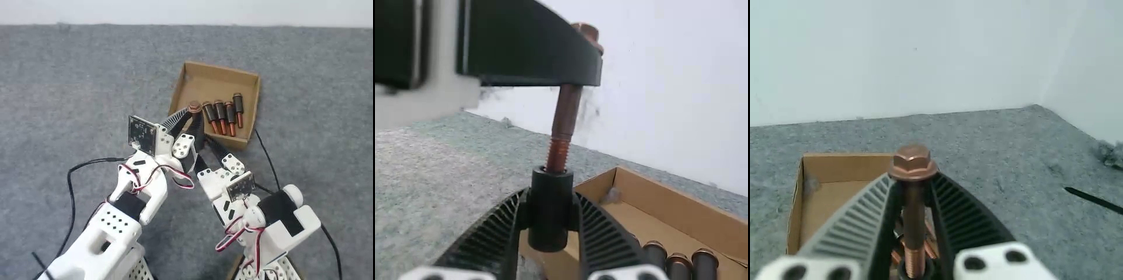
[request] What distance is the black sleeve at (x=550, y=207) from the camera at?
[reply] 11.5 cm
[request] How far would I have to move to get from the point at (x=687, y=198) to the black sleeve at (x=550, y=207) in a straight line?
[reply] 22.3 cm
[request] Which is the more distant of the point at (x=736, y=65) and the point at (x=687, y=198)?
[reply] The point at (x=736, y=65)
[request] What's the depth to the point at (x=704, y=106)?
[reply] 40.2 cm
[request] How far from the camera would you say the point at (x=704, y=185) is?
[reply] 42.6 cm
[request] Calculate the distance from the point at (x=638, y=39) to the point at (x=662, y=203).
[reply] 26.4 cm
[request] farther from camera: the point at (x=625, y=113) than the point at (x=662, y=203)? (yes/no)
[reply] Yes
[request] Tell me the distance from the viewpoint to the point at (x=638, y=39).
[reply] 42.6 cm
